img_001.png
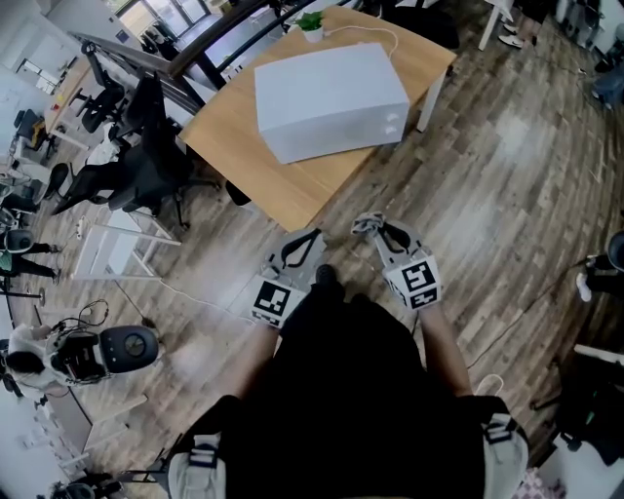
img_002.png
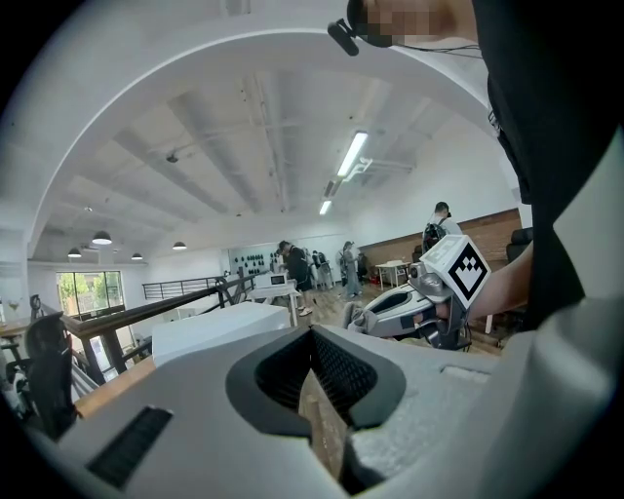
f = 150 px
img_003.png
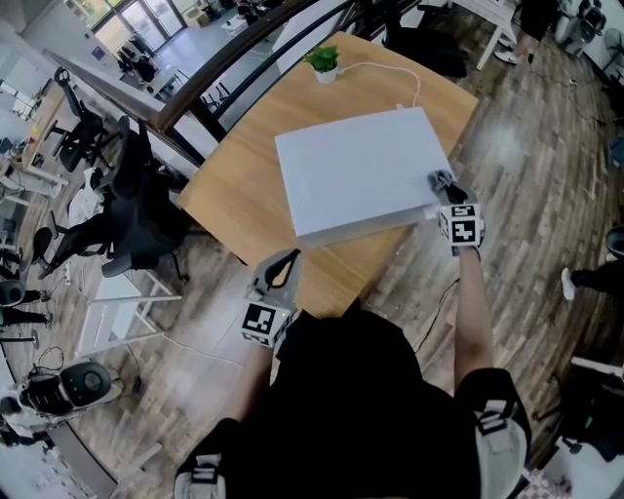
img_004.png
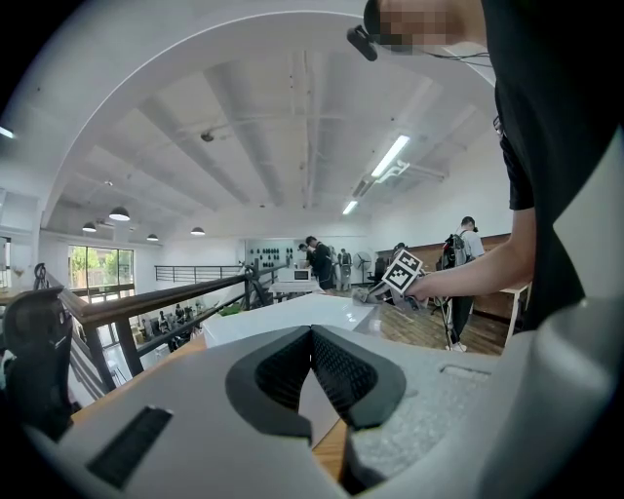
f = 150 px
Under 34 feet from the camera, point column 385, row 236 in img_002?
Yes

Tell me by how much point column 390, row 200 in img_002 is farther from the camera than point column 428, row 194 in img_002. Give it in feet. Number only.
3.9

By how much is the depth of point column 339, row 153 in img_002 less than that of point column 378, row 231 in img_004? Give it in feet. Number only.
8.0

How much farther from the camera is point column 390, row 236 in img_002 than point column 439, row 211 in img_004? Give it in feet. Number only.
3.7

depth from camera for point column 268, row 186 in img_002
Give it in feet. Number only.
14.1

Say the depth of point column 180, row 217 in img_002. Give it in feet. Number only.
15.5

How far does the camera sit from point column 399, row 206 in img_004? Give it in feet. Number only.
14.1

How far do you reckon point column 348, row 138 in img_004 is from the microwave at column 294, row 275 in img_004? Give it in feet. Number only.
9.7

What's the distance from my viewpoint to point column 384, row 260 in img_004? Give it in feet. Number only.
16.4

